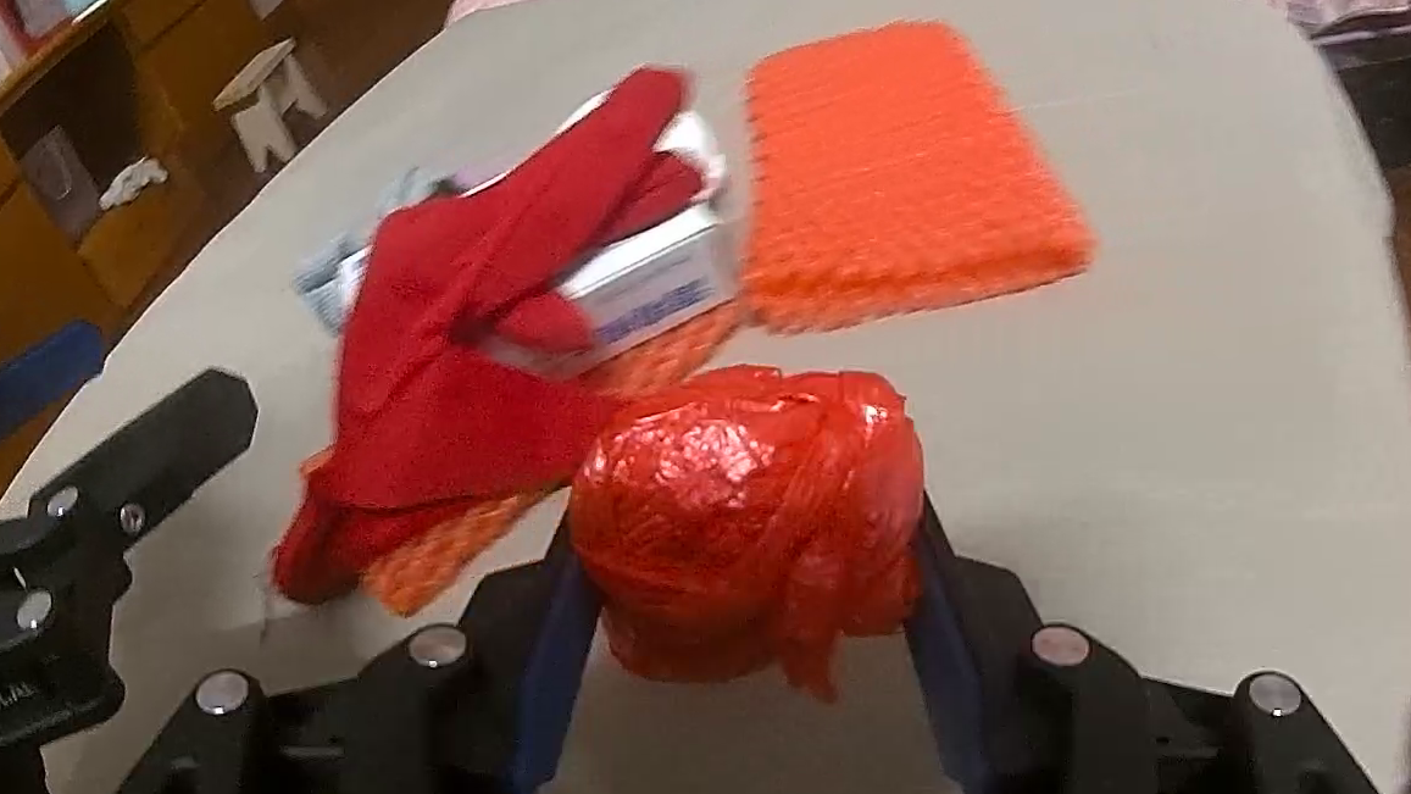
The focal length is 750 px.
Q: In a 1x2 grid whose cells are indexed by increasing x, which cell contains the glove, column 1 or column 0?
A: column 0
Q: If you had to point to where the glove is, would you point right or left of centre?
A: left
